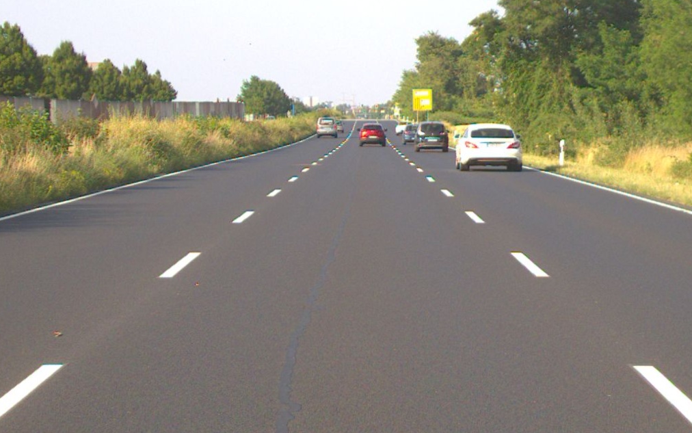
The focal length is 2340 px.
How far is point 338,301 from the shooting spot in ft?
63.1

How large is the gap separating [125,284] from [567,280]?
4098mm

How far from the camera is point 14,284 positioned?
69.8 feet

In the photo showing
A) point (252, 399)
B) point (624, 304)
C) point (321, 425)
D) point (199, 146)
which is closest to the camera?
point (321, 425)

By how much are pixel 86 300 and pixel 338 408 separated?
7.25 metres

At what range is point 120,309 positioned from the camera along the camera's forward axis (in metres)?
18.5

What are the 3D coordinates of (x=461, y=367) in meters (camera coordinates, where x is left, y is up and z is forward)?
(-0.71, -0.92, 14.32)

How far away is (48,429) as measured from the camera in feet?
37.7

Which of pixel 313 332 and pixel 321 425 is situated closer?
pixel 321 425

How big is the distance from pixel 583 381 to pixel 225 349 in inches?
110

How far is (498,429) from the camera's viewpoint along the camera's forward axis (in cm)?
1147

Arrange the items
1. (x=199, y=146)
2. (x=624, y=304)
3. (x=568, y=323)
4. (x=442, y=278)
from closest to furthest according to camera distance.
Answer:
(x=568, y=323), (x=624, y=304), (x=442, y=278), (x=199, y=146)

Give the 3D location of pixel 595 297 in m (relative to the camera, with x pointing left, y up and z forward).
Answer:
(-2.10, -0.68, 19.66)

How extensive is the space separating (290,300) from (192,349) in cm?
418

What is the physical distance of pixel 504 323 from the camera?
57.2 feet

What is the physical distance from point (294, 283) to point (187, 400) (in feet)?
28.4

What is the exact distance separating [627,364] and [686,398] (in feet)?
5.97

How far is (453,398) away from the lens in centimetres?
1270

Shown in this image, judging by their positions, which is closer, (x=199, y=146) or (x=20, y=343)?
(x=20, y=343)

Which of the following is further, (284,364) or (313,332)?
(313,332)

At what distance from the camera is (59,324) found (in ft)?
57.1

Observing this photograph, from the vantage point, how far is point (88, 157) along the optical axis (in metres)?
47.4

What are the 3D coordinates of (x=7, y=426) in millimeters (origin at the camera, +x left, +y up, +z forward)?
(1656, -1021, 11553)
